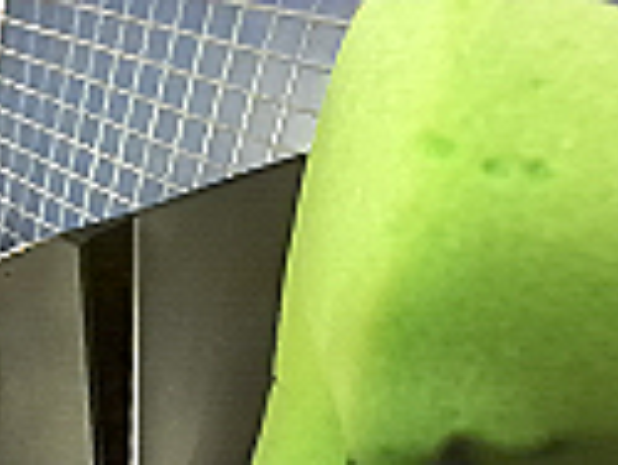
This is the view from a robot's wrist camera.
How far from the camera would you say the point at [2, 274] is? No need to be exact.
37 centimeters

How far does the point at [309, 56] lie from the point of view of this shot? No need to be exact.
51 centimeters

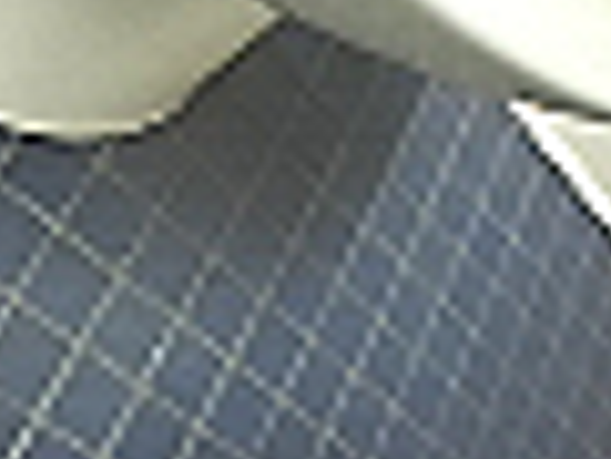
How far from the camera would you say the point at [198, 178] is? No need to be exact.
64 centimeters

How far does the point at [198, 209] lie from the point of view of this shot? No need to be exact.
64 centimeters

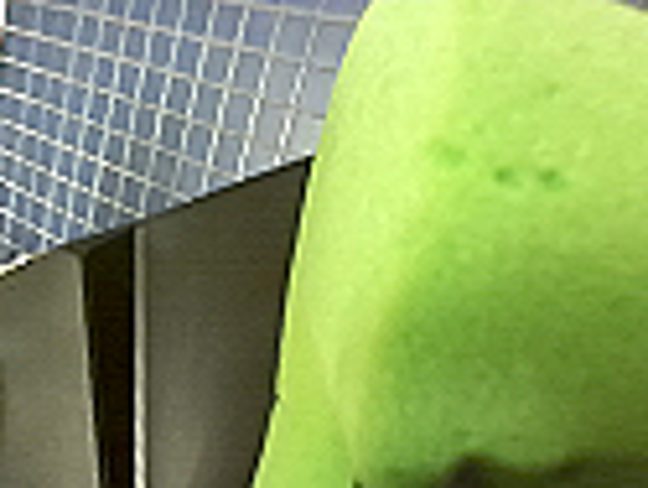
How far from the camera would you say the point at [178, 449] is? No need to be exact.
31 centimeters

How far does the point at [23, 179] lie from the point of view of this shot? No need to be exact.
80 centimeters

